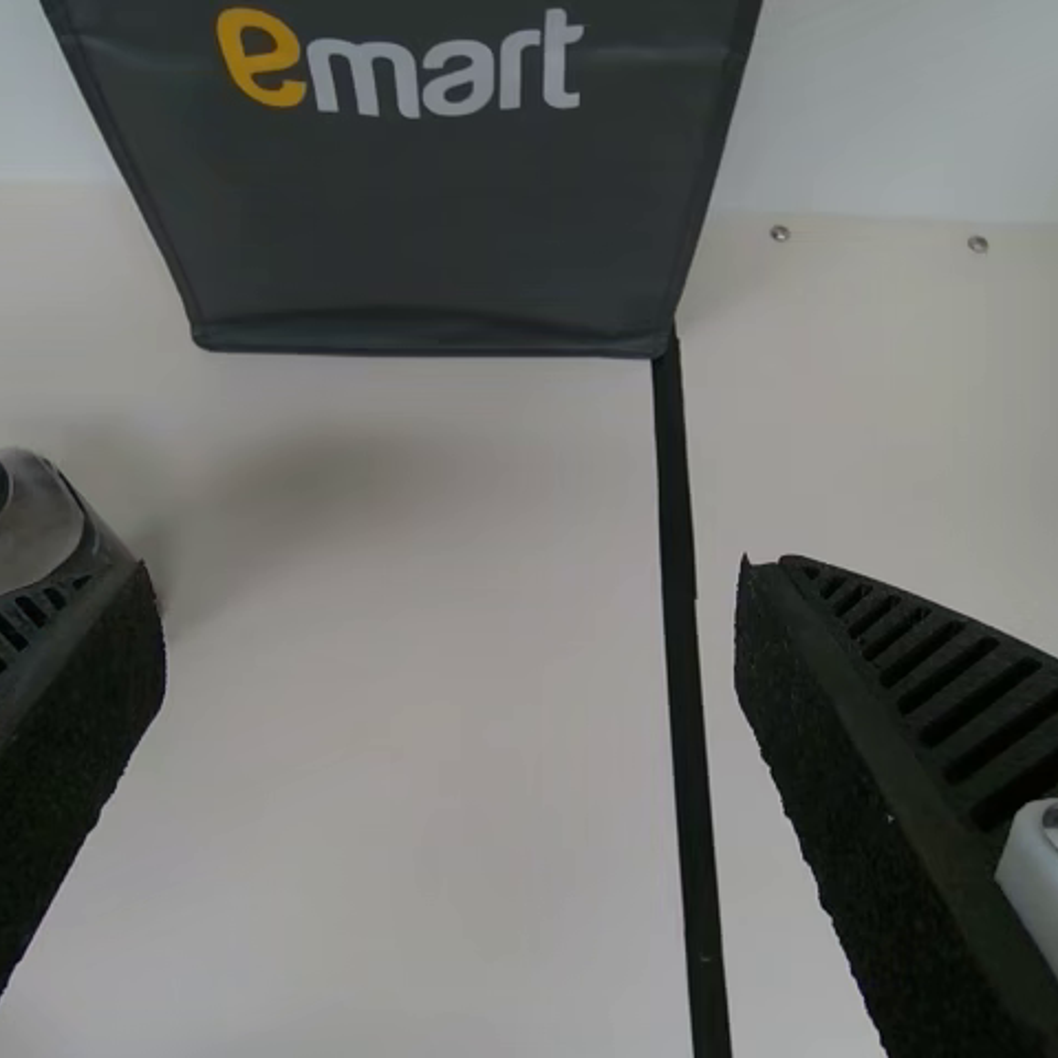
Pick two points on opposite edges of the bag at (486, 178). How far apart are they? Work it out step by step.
Physical size ≈ 28.8 cm
Opposite edges: (126, 178), (713, 178)
Size in the image = 713 - 126 = 587 px
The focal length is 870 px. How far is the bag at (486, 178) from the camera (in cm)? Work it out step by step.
Depth = focal length * physical size / size in the image = 870 * 28.8 / 587 = 42.7 cm
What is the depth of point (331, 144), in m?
0.389
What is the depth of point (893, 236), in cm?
60.3
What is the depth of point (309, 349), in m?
0.535
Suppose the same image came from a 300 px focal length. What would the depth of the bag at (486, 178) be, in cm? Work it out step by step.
Depth = focal length * physical size / size in the image = 300 * 28.8 / 587 = 14.7 cm
